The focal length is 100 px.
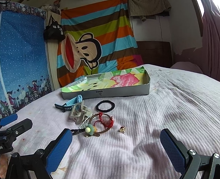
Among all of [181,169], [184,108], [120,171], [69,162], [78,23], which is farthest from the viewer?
[78,23]

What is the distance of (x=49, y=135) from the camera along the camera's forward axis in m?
0.198

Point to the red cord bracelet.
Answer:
[105, 121]

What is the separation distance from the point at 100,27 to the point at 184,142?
1896 mm

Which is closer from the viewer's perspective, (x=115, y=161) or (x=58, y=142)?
(x=58, y=142)

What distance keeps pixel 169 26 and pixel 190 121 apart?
6.701 ft

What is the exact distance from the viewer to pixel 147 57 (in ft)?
5.407

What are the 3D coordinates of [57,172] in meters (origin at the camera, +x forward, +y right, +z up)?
(0.115, -0.091, -0.134)

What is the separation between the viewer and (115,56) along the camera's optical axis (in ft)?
5.015

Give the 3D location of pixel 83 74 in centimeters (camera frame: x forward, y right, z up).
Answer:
(146.4, -37.7, 21.5)

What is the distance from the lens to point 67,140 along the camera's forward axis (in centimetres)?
9.5

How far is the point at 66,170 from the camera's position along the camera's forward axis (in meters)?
0.120

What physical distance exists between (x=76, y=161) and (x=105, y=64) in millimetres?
1434

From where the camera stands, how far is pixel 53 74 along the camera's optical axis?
1.402m

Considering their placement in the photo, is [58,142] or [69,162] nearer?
[58,142]

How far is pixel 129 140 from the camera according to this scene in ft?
0.600

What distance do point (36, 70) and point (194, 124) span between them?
1352 millimetres

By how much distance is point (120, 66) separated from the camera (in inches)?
56.60
